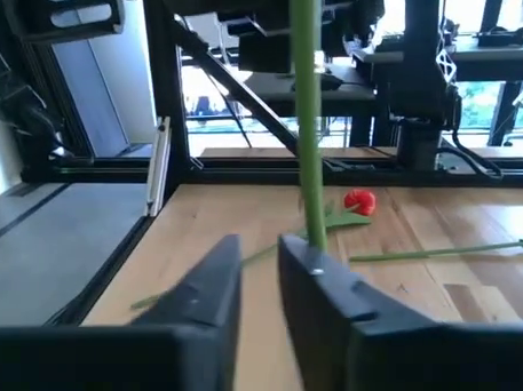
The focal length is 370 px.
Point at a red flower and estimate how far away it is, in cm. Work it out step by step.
Pixel: (361, 197)
Opposite edges: (343, 199), (375, 204)
Size in the image = √((375 − 343)² + (204 − 199)²) = 32 px
Actual size ≈ 3.7 cm
Depth = focal length × actual size / size in the image = 370 × 3.7 / 32 = 42.8 cm
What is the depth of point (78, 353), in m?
0.035
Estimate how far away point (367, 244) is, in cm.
40.6
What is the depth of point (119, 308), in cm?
33.1
